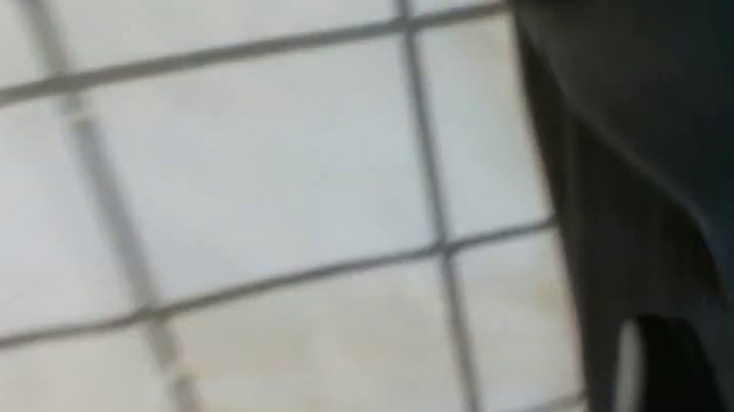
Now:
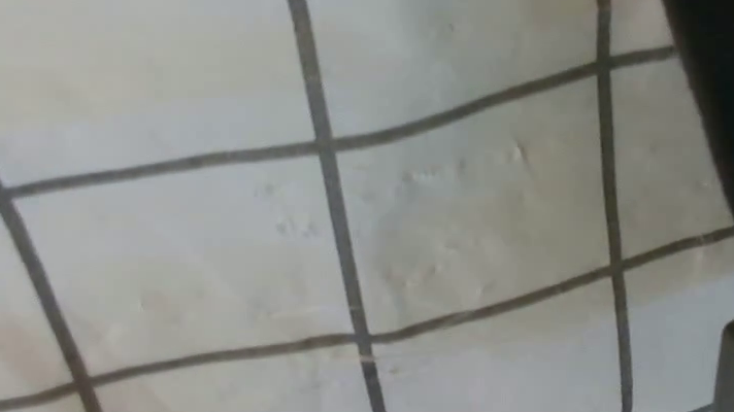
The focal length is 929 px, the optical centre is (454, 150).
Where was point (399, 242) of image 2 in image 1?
out of view
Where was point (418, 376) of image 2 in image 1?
out of view
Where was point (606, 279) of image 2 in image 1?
out of view
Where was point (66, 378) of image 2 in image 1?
out of view
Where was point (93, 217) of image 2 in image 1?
out of view
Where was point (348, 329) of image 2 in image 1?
out of view
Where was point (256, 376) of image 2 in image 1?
out of view
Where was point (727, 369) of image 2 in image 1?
on the gripper
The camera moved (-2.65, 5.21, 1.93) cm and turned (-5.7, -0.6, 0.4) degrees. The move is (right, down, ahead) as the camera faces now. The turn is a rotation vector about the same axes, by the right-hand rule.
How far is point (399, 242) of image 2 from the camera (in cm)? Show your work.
Same point in image 1: out of view, so can't triangulate
Depth ≈ 15.9 cm
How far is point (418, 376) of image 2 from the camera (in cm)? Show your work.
Same point in image 1: out of view, so can't triangulate
Depth ≈ 17.4 cm
